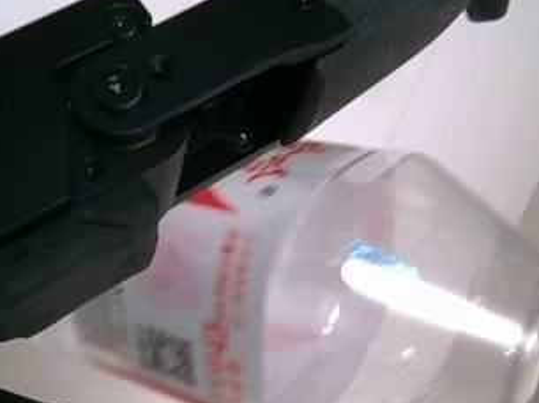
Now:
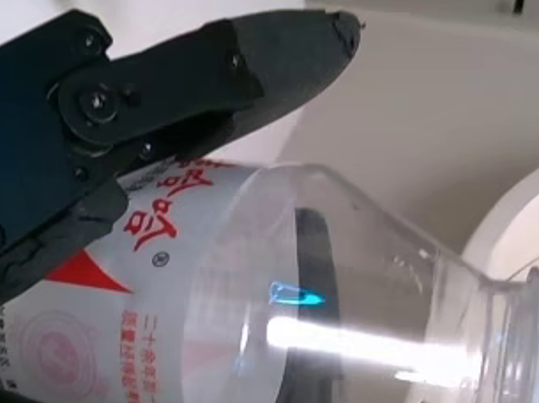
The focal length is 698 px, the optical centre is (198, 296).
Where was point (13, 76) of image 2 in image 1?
on the gripper
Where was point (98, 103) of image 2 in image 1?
moved
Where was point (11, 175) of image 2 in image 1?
moved
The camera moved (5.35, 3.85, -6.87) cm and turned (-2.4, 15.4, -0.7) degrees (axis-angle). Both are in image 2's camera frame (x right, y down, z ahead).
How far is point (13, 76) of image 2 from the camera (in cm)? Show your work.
Same point in image 1: it moves with the camera, so can't triangulate
Depth ≈ 8.1 cm
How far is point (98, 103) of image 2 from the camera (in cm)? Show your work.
Same point in image 1: it moved, so can't triangulate
Depth ≈ 8.4 cm
